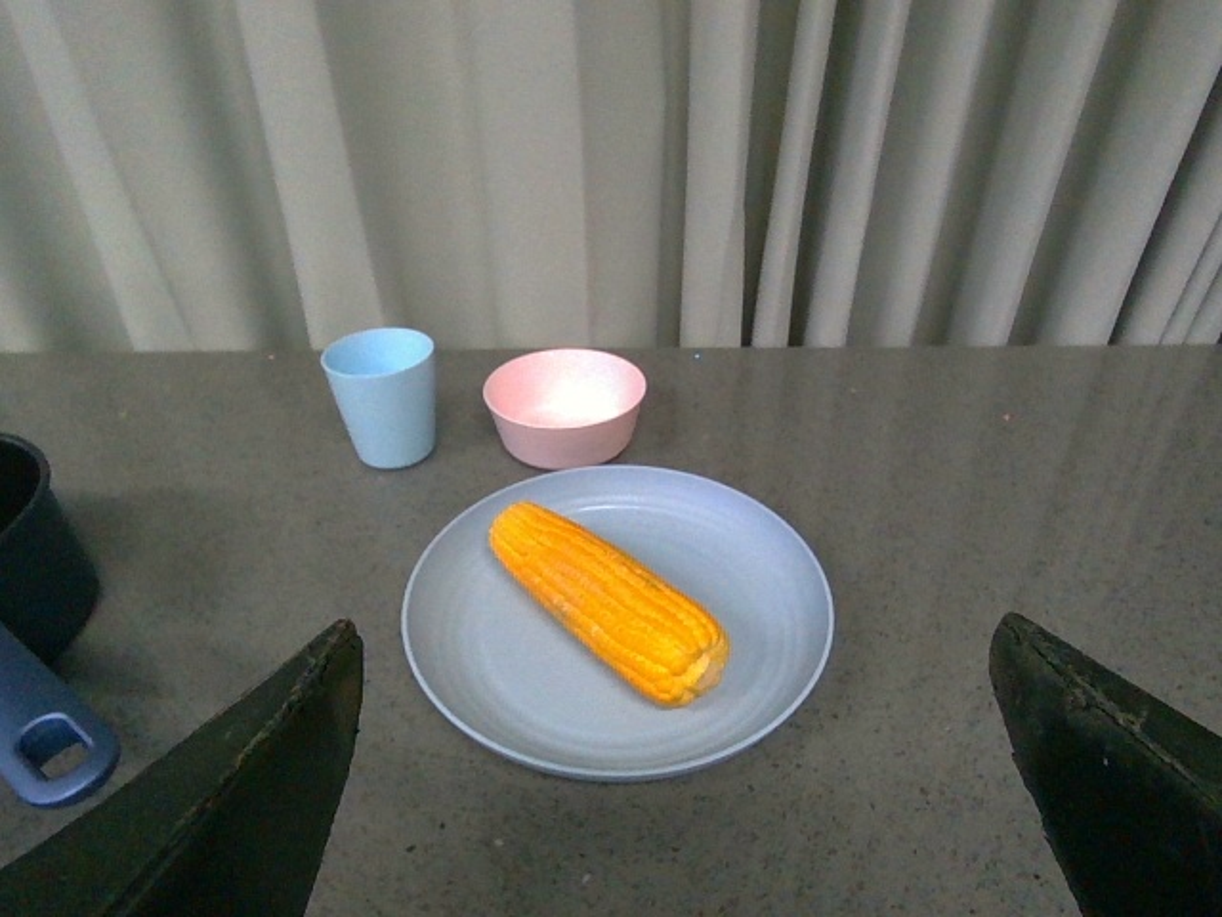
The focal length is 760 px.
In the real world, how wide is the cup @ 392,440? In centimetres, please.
Approximately 6.6 cm.

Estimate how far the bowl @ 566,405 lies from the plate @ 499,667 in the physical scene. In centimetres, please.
26.8 cm or so.

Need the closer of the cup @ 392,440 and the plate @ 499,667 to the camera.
The plate, I think.

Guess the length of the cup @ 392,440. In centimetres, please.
10.1 cm, roughly.

